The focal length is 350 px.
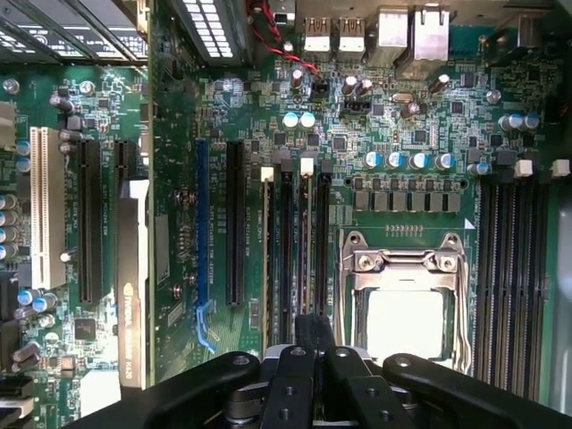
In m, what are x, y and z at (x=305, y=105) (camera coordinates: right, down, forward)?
(0.011, -0.064, 0.197)

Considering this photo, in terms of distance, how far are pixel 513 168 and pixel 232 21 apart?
162 mm

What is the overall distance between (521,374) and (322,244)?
14.0cm

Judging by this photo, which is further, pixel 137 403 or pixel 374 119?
pixel 374 119

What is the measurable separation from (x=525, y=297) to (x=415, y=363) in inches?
5.67

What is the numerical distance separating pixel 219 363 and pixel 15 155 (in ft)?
0.588

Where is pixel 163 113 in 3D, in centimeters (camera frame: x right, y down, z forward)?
(-4.8, -4.1, 13.6)

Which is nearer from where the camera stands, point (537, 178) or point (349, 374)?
point (349, 374)

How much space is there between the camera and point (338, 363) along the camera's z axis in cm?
10.4

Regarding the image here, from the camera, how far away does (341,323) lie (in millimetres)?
199

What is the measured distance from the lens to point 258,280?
201 millimetres

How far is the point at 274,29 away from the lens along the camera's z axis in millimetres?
175

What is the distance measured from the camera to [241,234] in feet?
0.649

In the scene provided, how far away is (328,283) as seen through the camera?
7.89 inches

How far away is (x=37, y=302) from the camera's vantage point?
0.191 meters

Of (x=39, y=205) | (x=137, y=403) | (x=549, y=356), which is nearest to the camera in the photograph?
(x=137, y=403)

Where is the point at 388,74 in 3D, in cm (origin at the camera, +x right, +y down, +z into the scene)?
(5.8, -8.1, 19.7)

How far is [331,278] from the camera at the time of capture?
0.657 ft

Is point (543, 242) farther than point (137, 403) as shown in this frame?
Yes

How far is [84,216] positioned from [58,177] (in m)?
0.025

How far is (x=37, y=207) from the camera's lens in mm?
183

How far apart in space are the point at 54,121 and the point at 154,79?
0.345 feet

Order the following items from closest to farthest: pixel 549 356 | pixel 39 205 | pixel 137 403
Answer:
pixel 137 403, pixel 39 205, pixel 549 356
